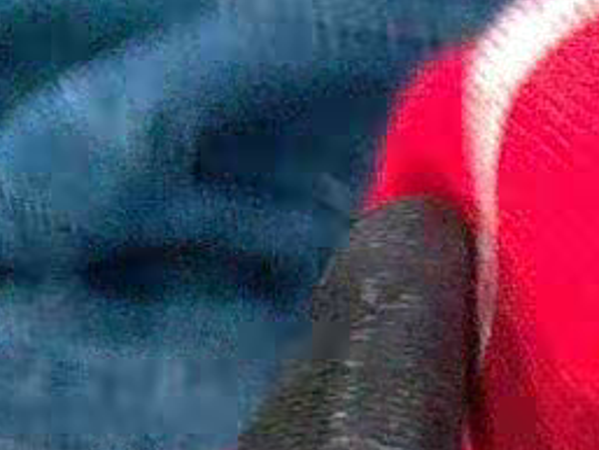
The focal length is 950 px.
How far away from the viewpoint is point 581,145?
2.53 inches

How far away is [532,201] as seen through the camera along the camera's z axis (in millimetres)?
69

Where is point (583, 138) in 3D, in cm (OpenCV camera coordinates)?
(2.0, -0.6, 6.4)

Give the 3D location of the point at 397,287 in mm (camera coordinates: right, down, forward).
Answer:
(7, 4, 68)

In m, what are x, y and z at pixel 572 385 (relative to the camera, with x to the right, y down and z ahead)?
(0.019, 0.011, 0.065)

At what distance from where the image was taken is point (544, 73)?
0.069m

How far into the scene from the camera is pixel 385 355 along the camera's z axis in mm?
64

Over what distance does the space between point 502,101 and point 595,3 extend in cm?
1.0

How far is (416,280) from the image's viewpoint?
0.225 feet

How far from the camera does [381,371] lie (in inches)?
2.47

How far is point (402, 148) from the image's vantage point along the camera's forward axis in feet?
0.312

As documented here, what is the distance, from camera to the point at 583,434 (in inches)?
2.56

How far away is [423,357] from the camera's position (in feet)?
0.206
